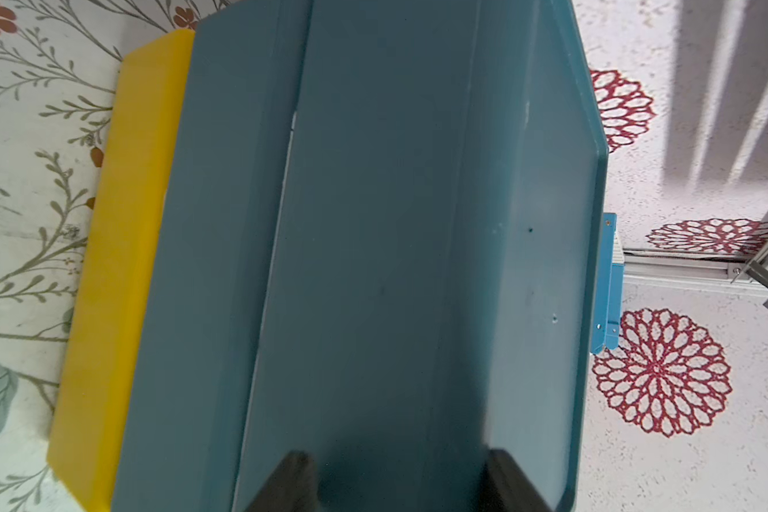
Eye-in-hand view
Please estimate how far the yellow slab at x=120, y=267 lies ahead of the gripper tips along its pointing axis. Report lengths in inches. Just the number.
3.3
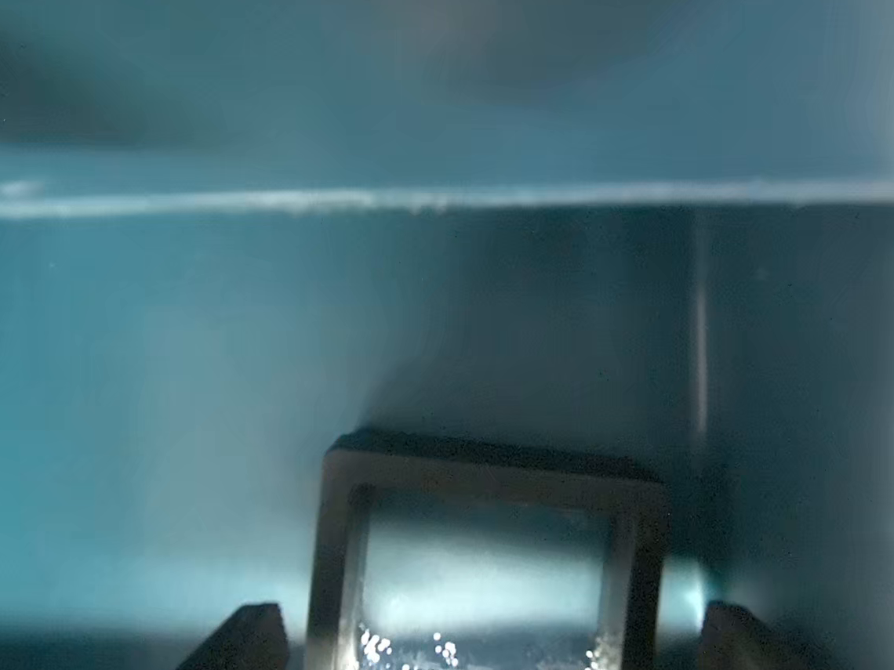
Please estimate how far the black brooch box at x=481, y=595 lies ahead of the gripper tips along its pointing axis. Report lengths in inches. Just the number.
0.9
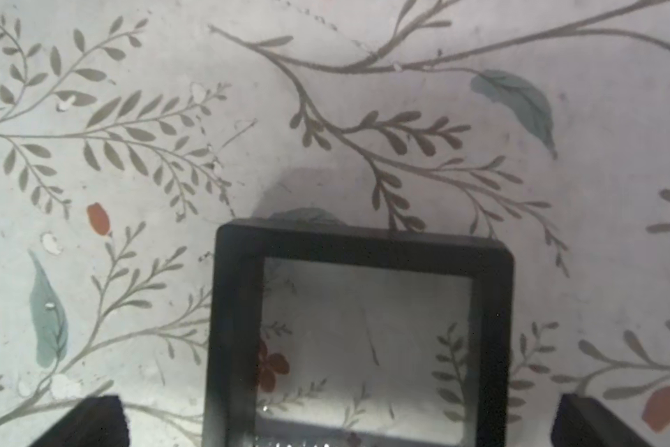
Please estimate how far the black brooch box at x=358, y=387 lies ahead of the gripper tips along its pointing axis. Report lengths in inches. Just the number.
1.1
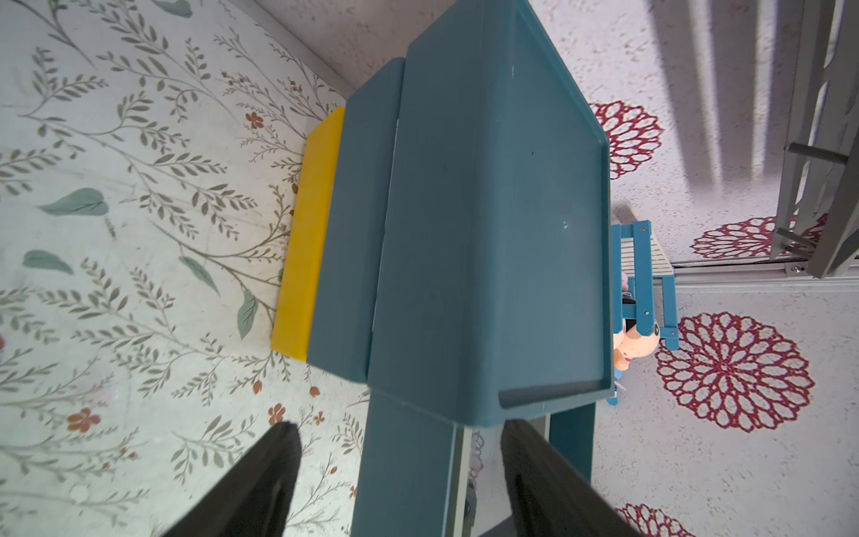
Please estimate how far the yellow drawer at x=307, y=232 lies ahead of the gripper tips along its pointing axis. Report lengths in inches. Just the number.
6.8
